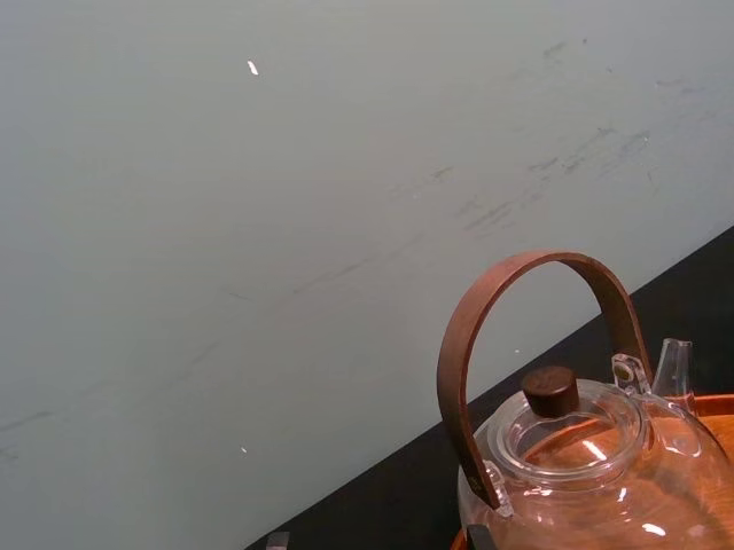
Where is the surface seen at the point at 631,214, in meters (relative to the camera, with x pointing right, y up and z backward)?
(0.285, 0.066, -0.495)

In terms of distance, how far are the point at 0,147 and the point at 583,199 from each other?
514mm

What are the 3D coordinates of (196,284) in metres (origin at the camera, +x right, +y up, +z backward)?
(-0.146, -0.008, -0.381)

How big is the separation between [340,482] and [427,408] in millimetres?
114

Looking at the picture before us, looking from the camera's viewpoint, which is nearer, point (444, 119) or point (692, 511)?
point (692, 511)

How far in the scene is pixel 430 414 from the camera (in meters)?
0.466

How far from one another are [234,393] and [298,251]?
0.140 m

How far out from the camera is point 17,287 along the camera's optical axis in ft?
1.139

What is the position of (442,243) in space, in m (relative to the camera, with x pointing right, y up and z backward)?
(0.068, 0.030, -0.435)

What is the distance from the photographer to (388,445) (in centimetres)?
45.8

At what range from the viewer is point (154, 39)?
34.1 cm

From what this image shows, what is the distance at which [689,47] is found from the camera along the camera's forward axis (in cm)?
47.8

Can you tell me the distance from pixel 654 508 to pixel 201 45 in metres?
0.406

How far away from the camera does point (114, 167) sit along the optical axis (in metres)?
0.350

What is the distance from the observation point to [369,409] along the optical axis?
446 millimetres

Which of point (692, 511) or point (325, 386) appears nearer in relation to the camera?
point (692, 511)

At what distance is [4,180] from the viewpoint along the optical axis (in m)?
0.333

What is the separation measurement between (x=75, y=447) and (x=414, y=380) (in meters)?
0.304

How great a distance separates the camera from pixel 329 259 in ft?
1.336

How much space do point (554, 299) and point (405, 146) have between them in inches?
8.79

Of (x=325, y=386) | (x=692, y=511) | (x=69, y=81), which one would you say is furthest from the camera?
(x=325, y=386)

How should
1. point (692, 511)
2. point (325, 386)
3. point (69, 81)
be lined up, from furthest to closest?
point (325, 386), point (69, 81), point (692, 511)
